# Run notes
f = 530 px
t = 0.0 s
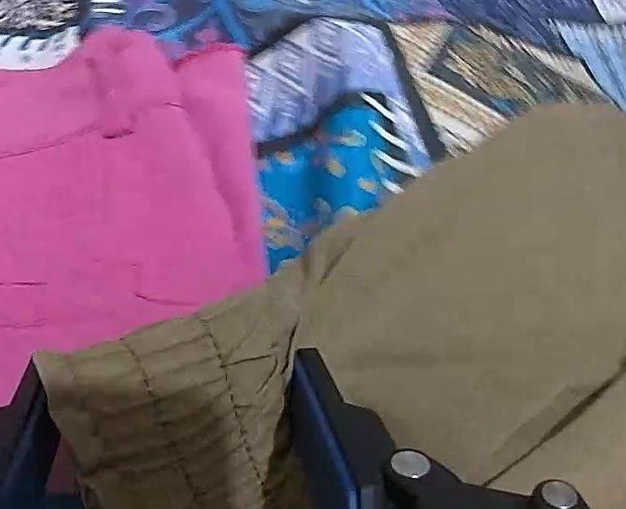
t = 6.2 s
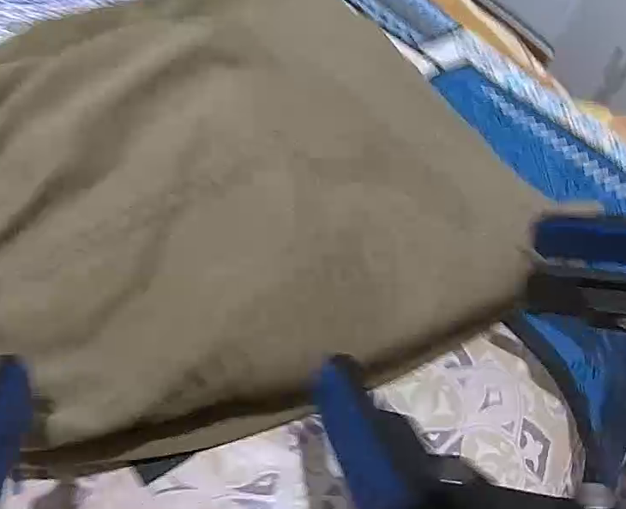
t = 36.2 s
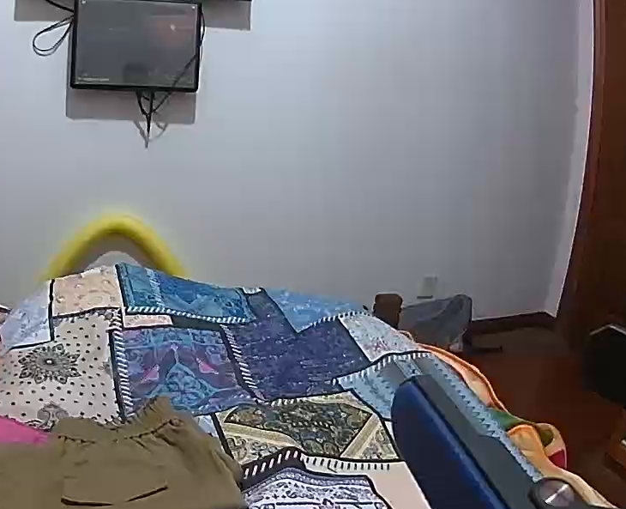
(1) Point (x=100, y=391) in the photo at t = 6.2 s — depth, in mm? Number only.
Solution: 134
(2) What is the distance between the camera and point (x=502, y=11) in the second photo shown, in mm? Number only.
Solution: 1360
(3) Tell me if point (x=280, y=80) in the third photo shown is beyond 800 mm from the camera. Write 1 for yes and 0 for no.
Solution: 1
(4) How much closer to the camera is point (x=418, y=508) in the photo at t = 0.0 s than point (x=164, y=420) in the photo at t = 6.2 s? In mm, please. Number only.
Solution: 69
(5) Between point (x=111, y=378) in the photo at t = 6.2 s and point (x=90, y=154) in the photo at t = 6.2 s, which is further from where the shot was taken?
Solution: point (x=90, y=154) in the photo at t = 6.2 s
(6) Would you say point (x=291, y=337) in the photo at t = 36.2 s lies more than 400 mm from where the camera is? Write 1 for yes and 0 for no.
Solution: 1
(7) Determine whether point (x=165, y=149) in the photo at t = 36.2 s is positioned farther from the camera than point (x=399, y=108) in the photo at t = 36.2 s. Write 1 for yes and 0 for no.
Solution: 0
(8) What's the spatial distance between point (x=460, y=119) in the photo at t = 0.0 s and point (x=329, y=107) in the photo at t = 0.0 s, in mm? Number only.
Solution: 47
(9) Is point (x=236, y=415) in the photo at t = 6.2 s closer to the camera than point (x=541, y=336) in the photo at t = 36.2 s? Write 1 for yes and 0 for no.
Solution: 1
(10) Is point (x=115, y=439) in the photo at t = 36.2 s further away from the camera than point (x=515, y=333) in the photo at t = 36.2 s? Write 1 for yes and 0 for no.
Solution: 0
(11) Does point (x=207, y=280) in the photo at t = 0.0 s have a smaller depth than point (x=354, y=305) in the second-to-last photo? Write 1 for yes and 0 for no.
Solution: 1
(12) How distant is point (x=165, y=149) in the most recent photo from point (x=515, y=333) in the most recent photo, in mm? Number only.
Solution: 1871
